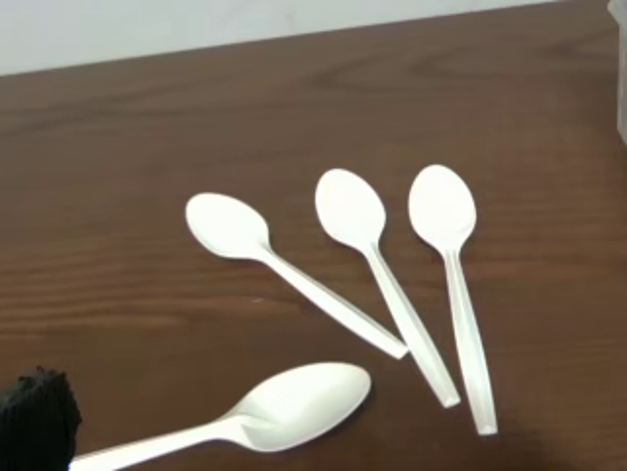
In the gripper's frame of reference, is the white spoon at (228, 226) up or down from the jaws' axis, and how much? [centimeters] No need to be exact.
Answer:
12 down
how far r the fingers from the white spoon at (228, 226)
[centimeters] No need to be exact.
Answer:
29
